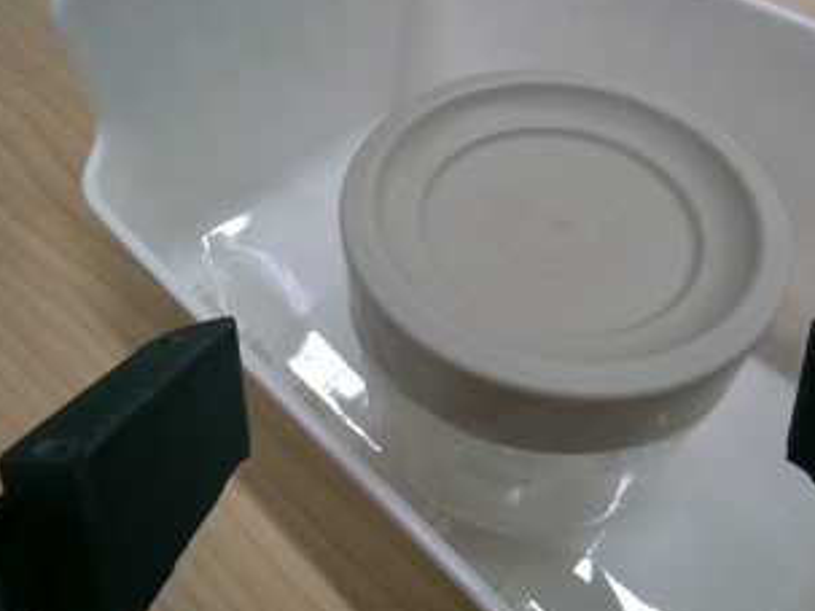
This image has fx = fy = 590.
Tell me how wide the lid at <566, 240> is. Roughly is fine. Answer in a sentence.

I'd put it at 3 in.

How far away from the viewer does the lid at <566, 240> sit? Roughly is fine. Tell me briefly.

Roughly 4 in from the viewpoint.

